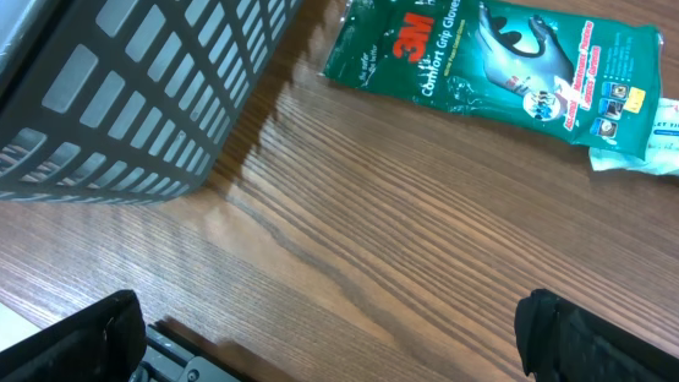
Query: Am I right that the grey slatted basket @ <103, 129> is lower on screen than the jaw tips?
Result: no
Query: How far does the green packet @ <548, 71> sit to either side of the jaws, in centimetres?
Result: right by 19.7 centimetres
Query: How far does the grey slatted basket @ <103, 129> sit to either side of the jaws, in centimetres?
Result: left by 11.0 centimetres
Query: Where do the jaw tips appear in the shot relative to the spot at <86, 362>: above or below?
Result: above
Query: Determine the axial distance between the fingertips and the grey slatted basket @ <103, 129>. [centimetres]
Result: about 10.6 centimetres
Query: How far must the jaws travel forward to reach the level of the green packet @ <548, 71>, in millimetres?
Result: about 300 millimetres
